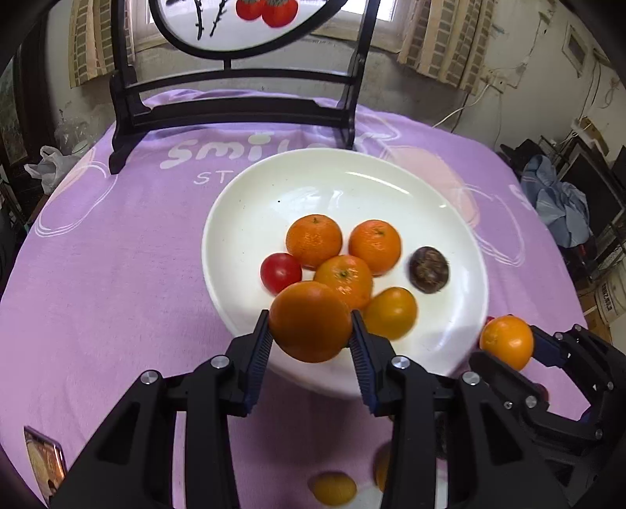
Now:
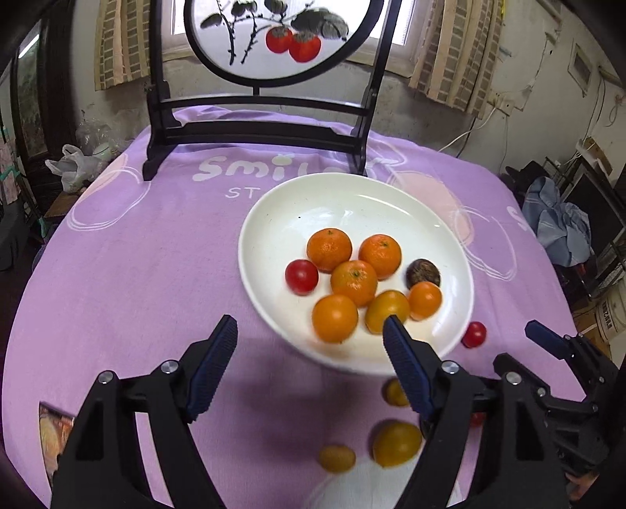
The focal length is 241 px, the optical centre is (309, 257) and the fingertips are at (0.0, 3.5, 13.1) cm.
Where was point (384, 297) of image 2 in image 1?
[385, 297]
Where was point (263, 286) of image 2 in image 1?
[233, 288]
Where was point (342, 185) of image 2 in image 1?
[328, 162]
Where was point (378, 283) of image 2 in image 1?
[374, 281]
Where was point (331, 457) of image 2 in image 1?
[326, 490]
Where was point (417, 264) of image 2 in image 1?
[422, 253]
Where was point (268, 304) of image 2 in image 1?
[239, 310]
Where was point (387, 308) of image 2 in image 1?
[391, 310]
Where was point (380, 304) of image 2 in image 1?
[381, 306]
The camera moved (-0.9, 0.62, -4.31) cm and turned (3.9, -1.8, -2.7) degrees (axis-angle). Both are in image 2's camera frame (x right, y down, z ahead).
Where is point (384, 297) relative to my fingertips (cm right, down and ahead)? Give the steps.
Match in image 1: (385, 297)
Lens distortion: small
Without the rotation = (385, 297) rotated by (-3.9, 1.8, 2.7) degrees = (392, 318)
Disparity in y = 318 - 297 = 21 px
Pixels from centre = 318 - 257 = 61 px
Depth = (focal length * move down - pixels from centre * move ahead) / disparity = (241 * 0.62 - 61 * (-4.31)) / 21 = (149.42 - (-262.91)) / 21 = 412.33 / 21 = 19.6 cm
Right of the camera ~ 6.4 cm
Down from the camera ~ 3.4 cm
Offset = (right, down, depth) - fingertips = (6.4, 3.4, 19.6) - (0.0, 3.5, 13.1) = (6.4, -0.1, 6.5) cm
Is that point where the fingertips would close? no
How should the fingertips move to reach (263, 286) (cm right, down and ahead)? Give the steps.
Match in image 1: (233, 288)
Lens distortion: small
Without the rotation = (233, 288) rotated by (-3.9, 1.8, 2.7) degrees = (239, 301)
Disparity in x = 239 - 263 = -24 px
Pixels from centre = 239 - 309 = -70 px
Depth = (focal length * move right - pixels from centre * move ahead) / disparity = (241 * (-0.9) - (-70) * (-4.31)) / (-24) = (-216.9 - 301.7) / (-24) = -518.6 / (-24) = 21.6 cm
Right of the camera = (x - centre x) * depth / focal length = (263 - 309) * 21.6 / 241 = -4.1 cm
Down from the camera = (y - centre y) * depth / focal length = (286 - 257) * 21.6 / 241 = 2.6 cm
Offset = (right, down, depth) - fingertips = (-4.1, 2.6, 21.6) - (0.0, 3.5, 13.1) = (-4.1, -0.9, 8.5) cm
Is that point where the fingertips would close? no
